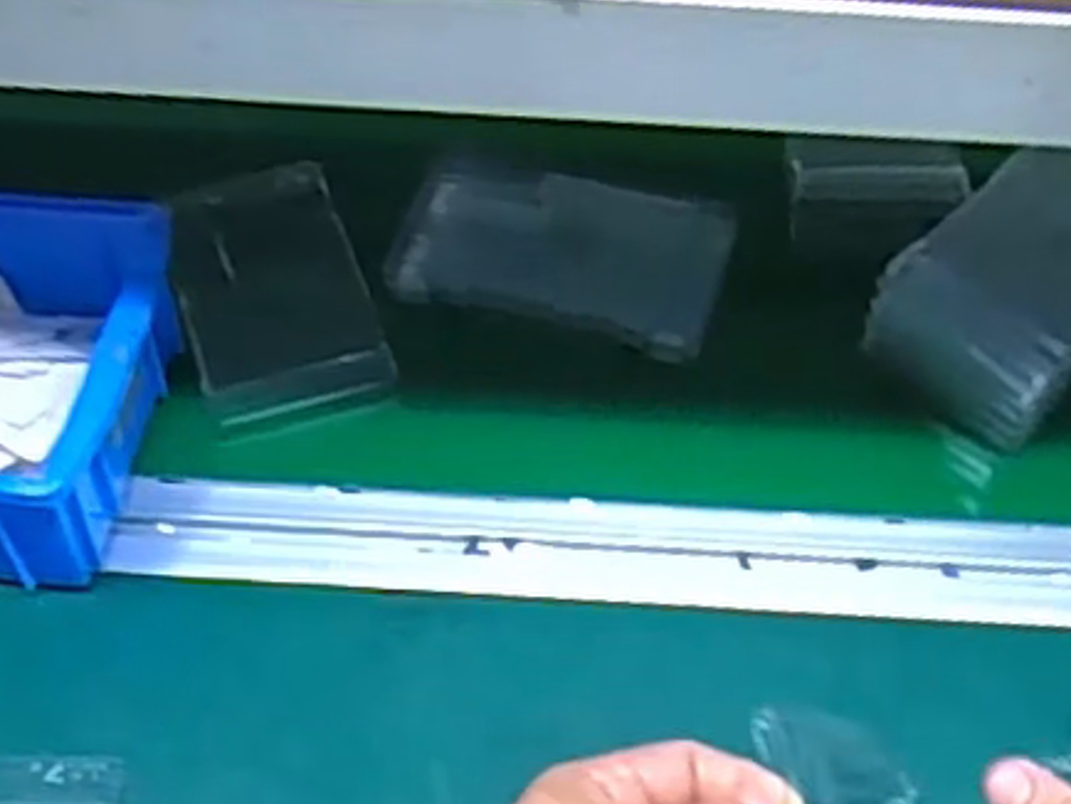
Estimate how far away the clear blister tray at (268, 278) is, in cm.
58.8
